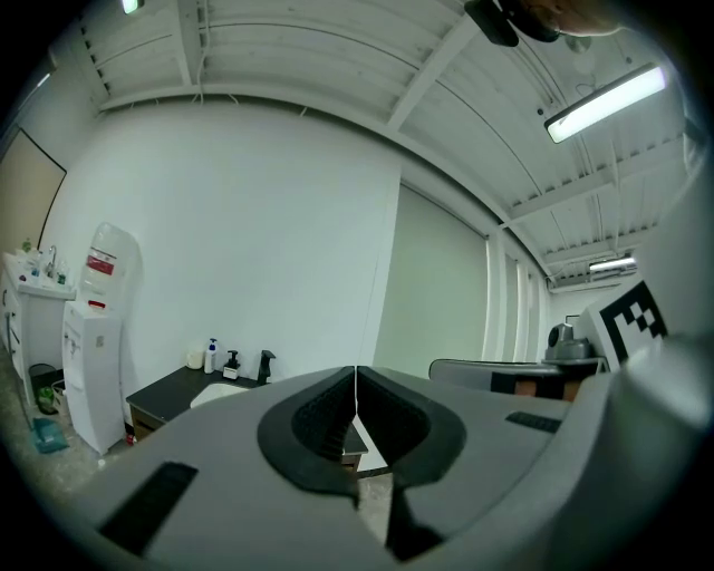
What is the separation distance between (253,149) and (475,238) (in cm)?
226.4

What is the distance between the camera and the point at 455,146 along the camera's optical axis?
1.15m

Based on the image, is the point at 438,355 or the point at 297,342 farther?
the point at 438,355

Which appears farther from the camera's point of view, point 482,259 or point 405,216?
point 482,259

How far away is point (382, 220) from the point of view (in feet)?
3.50

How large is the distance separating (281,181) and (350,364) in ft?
3.77

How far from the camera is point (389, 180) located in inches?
45.45

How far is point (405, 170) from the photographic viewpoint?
133.1cm

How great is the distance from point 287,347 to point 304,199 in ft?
2.74

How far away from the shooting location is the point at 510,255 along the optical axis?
1.94 metres

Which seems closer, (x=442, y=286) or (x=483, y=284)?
(x=442, y=286)

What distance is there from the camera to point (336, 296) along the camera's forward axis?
0.90 metres

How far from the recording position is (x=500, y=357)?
1335mm

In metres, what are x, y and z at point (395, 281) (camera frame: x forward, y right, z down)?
(1.196, 0.281, -0.026)

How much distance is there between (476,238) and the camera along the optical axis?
1689mm

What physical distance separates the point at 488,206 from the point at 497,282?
33.32 inches

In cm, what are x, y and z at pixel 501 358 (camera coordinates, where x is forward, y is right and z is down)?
(134.1, 149.7, 76.1)

